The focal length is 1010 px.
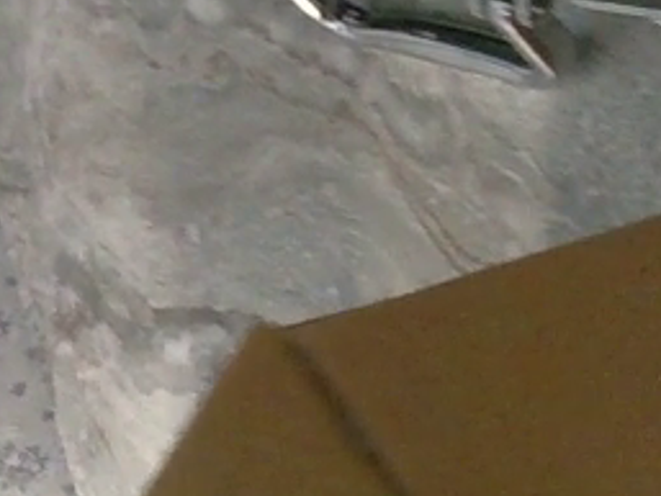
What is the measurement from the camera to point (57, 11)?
551 mm

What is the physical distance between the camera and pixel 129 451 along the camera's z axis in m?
0.639

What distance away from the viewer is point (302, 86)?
1.188 ft

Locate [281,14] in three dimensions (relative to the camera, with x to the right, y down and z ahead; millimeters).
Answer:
(-18, -85, 361)

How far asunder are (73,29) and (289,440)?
471mm

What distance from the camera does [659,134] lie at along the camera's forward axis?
24.3 centimetres

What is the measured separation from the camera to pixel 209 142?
43.5 cm

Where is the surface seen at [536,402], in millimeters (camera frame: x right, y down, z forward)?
(24, 18, 124)

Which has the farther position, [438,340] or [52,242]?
[52,242]

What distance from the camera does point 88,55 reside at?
0.530m

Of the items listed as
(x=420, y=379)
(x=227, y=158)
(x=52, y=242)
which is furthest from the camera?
(x=52, y=242)

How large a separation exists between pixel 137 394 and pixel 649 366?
49.4cm

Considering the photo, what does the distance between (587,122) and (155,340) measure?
0.340 m

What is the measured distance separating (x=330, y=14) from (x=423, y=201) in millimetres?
66

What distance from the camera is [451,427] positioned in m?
0.118

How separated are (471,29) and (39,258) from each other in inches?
19.61

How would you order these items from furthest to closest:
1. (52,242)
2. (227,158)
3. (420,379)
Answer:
(52,242)
(227,158)
(420,379)

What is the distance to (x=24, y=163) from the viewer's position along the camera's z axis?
68.1 centimetres

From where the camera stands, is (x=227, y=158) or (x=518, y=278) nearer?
(x=518, y=278)

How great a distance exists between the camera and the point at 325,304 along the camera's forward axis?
15.29 inches

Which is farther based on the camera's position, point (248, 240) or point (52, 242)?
point (52, 242)

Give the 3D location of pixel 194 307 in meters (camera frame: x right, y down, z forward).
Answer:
(-0.068, 0.029, 0.493)

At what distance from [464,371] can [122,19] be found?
39.6 centimetres
